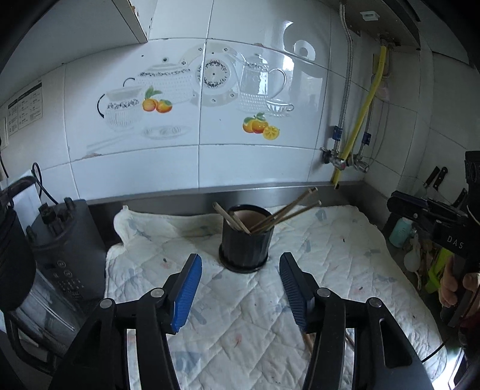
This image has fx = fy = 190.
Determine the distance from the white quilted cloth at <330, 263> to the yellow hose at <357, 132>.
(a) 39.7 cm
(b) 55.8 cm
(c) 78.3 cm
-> (a) 39.7 cm
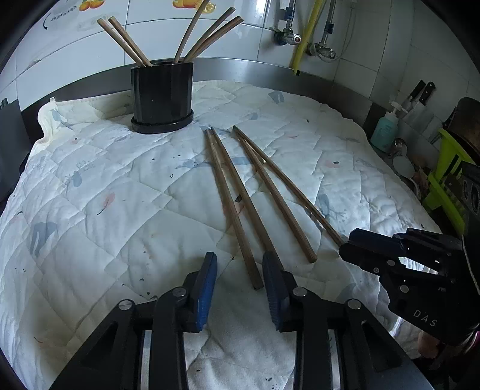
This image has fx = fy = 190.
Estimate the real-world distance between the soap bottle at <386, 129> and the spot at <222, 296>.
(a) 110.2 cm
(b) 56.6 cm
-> (b) 56.6 cm
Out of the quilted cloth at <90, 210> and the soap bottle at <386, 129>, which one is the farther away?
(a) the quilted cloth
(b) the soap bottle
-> (b) the soap bottle
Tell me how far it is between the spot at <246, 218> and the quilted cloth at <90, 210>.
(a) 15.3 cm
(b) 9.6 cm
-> (a) 15.3 cm
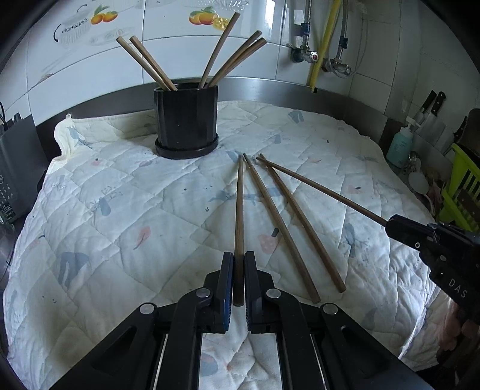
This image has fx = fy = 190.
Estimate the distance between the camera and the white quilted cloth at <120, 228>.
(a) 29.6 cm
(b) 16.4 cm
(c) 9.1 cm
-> (b) 16.4 cm
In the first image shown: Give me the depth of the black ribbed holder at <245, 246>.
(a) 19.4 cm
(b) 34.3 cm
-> (b) 34.3 cm
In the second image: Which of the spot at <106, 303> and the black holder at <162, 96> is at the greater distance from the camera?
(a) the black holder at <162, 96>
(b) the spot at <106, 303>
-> (a) the black holder at <162, 96>
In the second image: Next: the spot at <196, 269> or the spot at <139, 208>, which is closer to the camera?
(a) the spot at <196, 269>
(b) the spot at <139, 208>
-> (a) the spot at <196, 269>
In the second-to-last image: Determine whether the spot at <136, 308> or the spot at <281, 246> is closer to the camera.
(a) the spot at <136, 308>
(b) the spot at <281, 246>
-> (a) the spot at <136, 308>
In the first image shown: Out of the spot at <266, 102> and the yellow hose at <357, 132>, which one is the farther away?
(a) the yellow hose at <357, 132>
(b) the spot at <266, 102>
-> (a) the yellow hose at <357, 132>
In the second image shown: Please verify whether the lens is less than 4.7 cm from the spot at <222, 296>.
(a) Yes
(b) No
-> (b) No
